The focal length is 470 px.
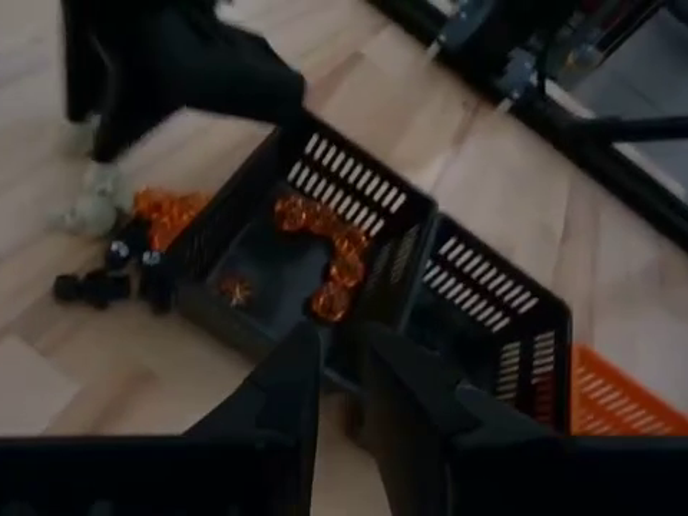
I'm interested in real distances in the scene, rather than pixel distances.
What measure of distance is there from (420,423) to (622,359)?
1.372 ft

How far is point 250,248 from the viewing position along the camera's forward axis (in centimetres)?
28.5

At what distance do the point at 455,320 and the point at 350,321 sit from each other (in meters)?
0.09

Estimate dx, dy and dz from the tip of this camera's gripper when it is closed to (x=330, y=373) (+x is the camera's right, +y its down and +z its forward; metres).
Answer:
(-0.007, 0.031, 0.095)

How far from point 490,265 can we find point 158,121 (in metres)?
0.22

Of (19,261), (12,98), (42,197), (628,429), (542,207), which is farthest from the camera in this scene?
(542,207)

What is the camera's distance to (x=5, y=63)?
269mm

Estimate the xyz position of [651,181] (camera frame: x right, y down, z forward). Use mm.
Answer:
(387, -97, 618)

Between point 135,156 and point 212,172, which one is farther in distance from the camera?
point 212,172

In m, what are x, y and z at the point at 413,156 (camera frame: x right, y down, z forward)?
(0.062, -0.092, 0.430)

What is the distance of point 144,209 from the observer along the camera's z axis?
25.2 cm

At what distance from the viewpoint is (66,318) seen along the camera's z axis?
210 mm

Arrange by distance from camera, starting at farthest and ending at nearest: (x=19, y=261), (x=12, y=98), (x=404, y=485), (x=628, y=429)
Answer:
1. (x=628, y=429)
2. (x=12, y=98)
3. (x=19, y=261)
4. (x=404, y=485)

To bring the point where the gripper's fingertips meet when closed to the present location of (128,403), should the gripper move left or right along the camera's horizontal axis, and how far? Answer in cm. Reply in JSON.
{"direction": "left", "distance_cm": 10.0}

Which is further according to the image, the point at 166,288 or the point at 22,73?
the point at 22,73

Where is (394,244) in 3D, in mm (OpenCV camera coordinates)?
(33, -9, 314)

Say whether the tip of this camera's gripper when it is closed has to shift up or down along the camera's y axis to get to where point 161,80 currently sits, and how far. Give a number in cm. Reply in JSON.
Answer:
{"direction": "up", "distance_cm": 7.9}

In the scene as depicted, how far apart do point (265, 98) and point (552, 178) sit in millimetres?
457

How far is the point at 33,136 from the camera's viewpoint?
0.826 feet

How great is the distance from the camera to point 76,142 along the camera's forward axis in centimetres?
26.3

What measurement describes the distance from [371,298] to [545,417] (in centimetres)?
11.7

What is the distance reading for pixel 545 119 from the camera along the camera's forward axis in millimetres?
575

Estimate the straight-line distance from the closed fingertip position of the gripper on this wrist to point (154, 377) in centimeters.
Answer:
14.6

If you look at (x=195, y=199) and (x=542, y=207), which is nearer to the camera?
(x=195, y=199)

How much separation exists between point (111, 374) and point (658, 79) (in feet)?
14.51

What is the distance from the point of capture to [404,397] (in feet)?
0.24

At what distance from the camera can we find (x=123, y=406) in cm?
20.3
